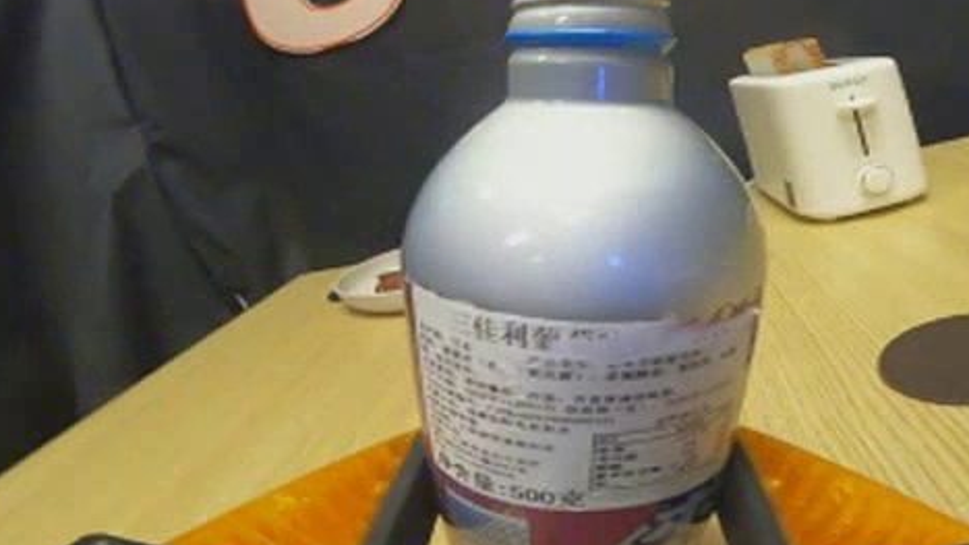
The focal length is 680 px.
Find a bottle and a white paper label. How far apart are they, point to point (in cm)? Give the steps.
Bottle: pixel (580, 241), depth ≈ 9.6 cm
White paper label: pixel (580, 413), depth ≈ 10.1 cm
Offset in the image plane ≈ 3.1 cm
Depth offset = 10.1 - 9.6 = 0.5 cm
Distance = √(offset in the image plane² + depth offset²) = √(3.1² + 0.5²) = 3.1 cm
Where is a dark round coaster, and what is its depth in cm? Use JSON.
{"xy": [965, 361], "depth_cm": 27.8}
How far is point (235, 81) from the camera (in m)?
1.005
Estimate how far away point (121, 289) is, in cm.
88.9
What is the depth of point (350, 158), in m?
1.012
